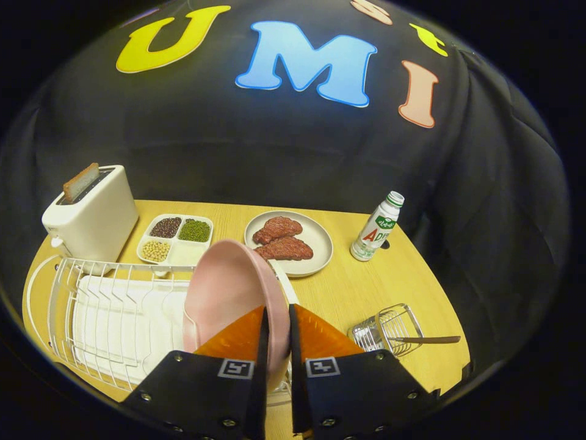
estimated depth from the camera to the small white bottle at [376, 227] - 39.9 cm
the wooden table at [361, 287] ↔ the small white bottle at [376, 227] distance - 15.1 cm
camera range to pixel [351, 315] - 32.3 cm
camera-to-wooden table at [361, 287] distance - 39.0 cm
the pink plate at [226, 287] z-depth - 20.0 cm
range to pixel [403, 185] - 64.7 cm
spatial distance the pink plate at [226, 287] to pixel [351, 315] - 25.0 cm
